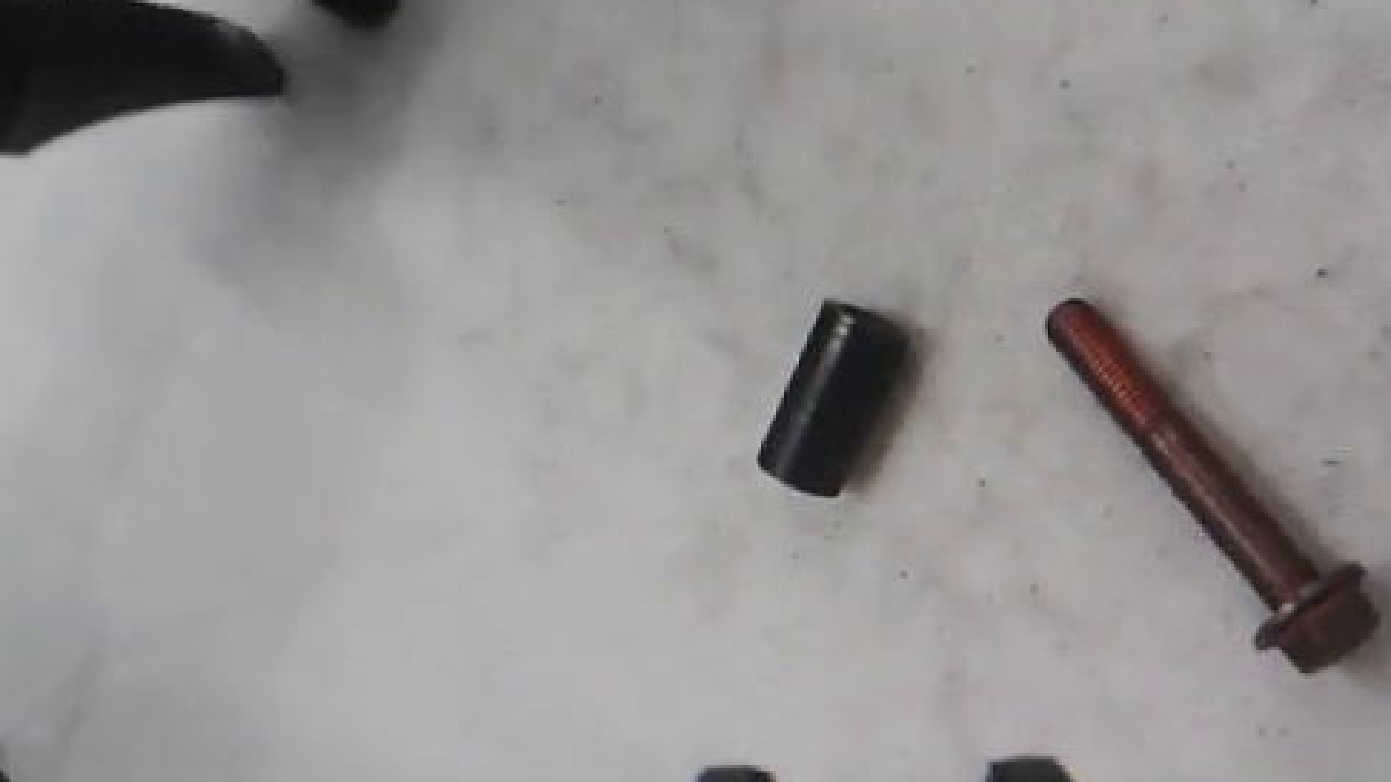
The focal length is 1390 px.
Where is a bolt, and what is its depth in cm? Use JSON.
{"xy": [1209, 485], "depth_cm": 23.0}
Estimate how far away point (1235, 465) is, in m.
0.238
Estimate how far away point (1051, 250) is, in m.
0.254
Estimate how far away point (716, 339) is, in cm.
29.2
